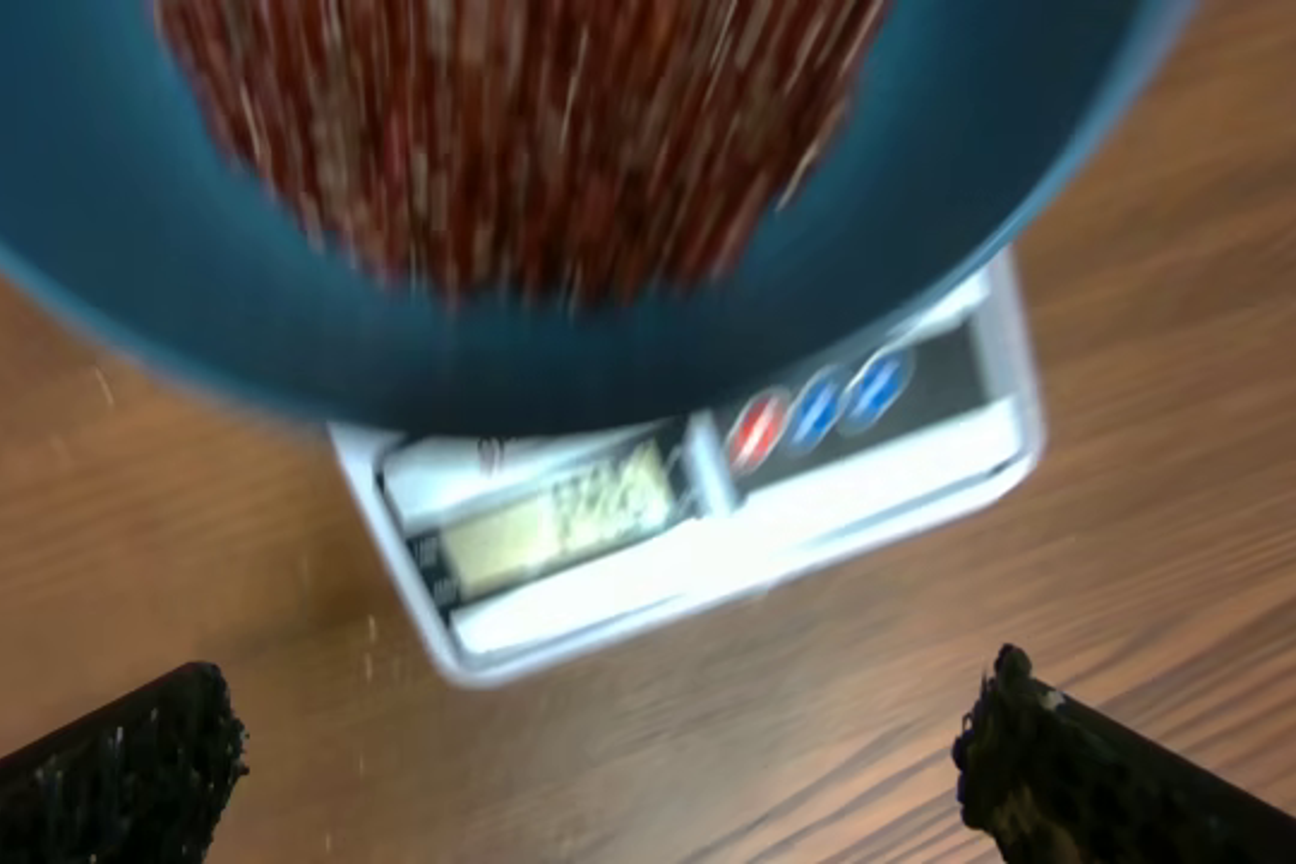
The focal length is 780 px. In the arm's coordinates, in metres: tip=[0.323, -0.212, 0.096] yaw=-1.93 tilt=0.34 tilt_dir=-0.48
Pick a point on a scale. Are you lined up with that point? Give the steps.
Scale: pixel (562, 541)
Where the gripper would land: (598, 537)
Error right in the image ≈ -0.008 m
Error up in the image ≈ -0.001 m
Image right, in the arm's axes = (cos(yaw), sin(yaw)) = (cos(-1.93), sin(-1.93)) = (-0.352, -0.936)
Image up, in the arm's axes = (-sin(yaw), cos(yaw)) = (0.936, -0.352)
Move = error right × image right + error up × image up = -0.008 × (-0.352, -0.936) + (-0.001) × (0.936, -0.352) = (0.002, 0.008) m
New position = tip + move = (0.323, -0.212) + (0.002, 0.008) = (0.325, -0.204) m
Length of the move = √(0.002² + 0.008²) = 0.008 m
Lined up (within 0.02 m)? 0.008 < 0.02, so yes
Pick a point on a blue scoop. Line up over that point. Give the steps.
Blue scoop: pixel (20, 99)
Where the gripper would land: (598, 537)
Error right in the image ≈ -0.077 m
Error up in the image ≈ 0.075 m
Image right, in the arm's axes = (cos(yaw), sin(yaw)) = (cos(-1.93), sin(-1.93)) = (-0.352, -0.936)
Image up, in the arm's axes = (-sin(yaw), cos(yaw)) = (0.936, -0.352)
Move = error right × image right + error up × image up = -0.077 × (-0.352, -0.936) + 0.075 × (0.936, -0.352) = (0.097, 0.046) m
New position = tip + move = (0.323, -0.212) + (0.097, 0.046) = (0.420, -0.166) m
Length of the move = √(0.097² + 0.046²) = 0.107 m
Lined up to begin with (within 0.02 m)? 0.107 ≥ 0.02, so no
